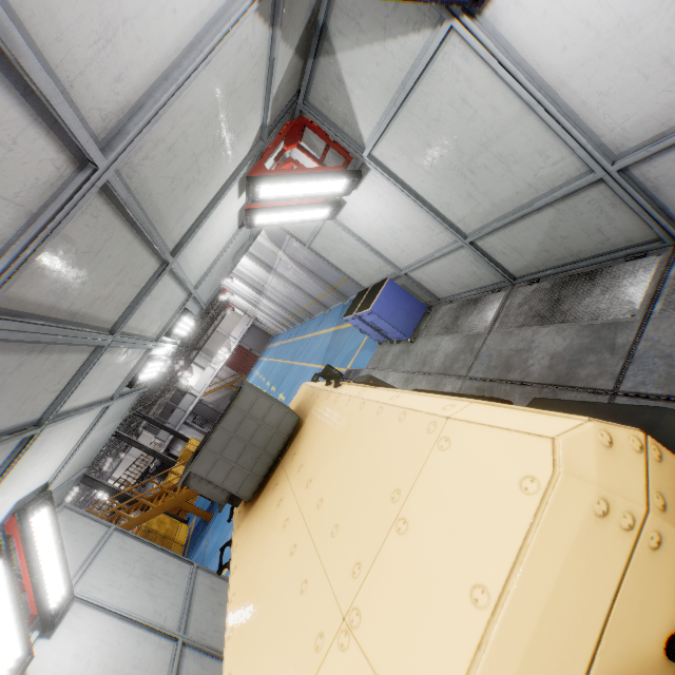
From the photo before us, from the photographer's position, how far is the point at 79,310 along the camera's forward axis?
2721 millimetres

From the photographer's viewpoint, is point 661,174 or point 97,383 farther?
point 97,383

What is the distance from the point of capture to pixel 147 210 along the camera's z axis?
2705 millimetres

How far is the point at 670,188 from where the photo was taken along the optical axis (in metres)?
2.92

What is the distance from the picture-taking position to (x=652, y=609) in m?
0.86

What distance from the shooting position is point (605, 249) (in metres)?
3.80

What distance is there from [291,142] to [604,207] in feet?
13.1

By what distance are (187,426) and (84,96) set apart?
155 feet

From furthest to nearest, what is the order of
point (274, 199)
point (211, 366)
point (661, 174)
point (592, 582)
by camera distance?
point (211, 366) > point (274, 199) > point (661, 174) > point (592, 582)

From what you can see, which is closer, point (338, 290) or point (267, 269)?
point (338, 290)

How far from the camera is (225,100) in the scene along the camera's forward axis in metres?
2.75

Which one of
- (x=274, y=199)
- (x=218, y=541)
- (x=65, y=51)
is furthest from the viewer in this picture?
(x=218, y=541)

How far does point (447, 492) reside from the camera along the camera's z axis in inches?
41.3

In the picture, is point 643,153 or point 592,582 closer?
point 592,582

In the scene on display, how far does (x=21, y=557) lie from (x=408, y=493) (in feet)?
18.8

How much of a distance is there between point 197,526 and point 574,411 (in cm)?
1876

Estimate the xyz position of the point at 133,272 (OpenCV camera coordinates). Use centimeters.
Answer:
(-193, -61, 319)

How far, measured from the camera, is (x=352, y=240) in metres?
6.88

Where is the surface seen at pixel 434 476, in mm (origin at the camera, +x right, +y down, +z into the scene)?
(319, 458, 1115)

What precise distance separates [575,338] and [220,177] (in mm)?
4226

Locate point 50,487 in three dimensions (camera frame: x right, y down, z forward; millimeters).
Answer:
(-4314, 2256, 5066)

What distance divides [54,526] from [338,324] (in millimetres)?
12340

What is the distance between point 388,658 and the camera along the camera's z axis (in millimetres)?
906
